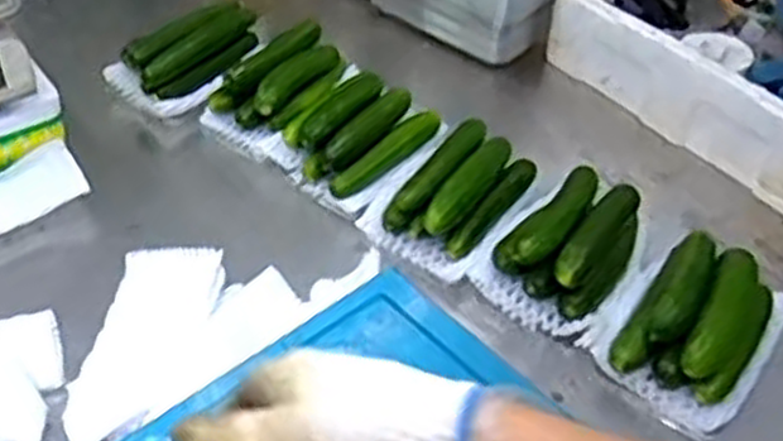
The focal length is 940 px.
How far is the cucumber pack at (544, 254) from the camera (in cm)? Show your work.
Edge pixels: (629, 183), (524, 326)
Real span ~ 15.1 cm
Span in pixels = sqrt((629 - 524)**2 + (326 - 183)**2) = 177 px
Distance = focal length * real span / span in pixels = 940 * 15.1 / 177 = 80.2 cm
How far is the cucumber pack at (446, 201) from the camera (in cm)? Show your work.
Edge pixels: (486, 123), (386, 252)
Real span ~ 14.8 cm
Span in pixels = sqrt((486 - 386)**2 + (252 - 123)**2) = 163 px
Distance = focal length * real span / span in pixels = 940 * 14.8 / 163 = 85.3 cm
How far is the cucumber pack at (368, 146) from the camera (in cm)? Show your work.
Edge pixels: (299, 182), (409, 95)
Real span ~ 13.7 cm
Span in pixels = sqrt((409 - 299)**2 + (182 - 95)**2) = 140 px
Distance = focal length * real span / span in pixels = 940 * 13.7 / 140 = 92.0 cm
